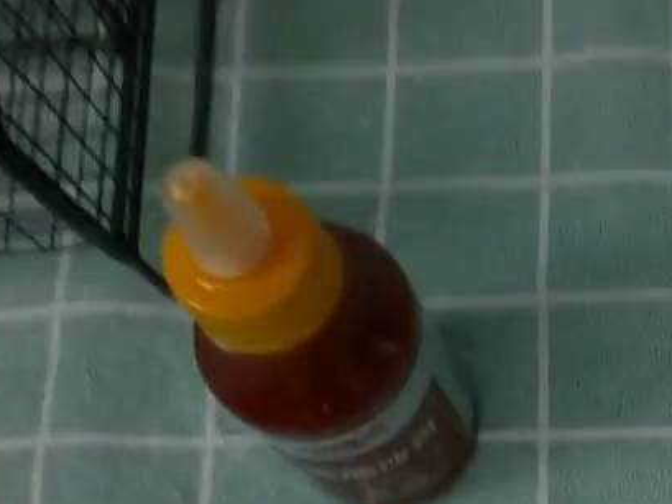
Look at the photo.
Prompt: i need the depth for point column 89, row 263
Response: 18.1 in

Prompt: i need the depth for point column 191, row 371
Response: 17.2 in

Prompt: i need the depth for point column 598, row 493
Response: 15.6 in

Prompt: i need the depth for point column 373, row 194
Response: 17.6 in

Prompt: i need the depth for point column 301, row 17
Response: 18.8 in

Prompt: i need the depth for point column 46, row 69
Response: 19.3 in

